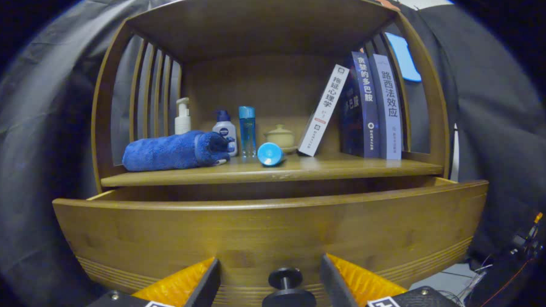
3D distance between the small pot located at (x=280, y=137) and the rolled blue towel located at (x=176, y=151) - 25.6 cm
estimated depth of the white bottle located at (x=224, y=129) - 49.5 cm
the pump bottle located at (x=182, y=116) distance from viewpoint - 46.1 cm
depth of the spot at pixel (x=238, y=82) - 56.8 cm
